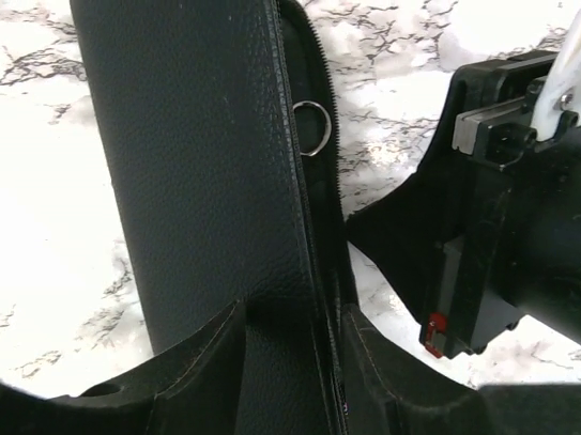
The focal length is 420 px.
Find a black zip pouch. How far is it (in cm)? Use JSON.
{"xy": [214, 96], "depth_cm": 13.9}
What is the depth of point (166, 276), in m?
0.174
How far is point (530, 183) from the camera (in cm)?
11.3
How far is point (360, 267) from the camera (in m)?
0.240
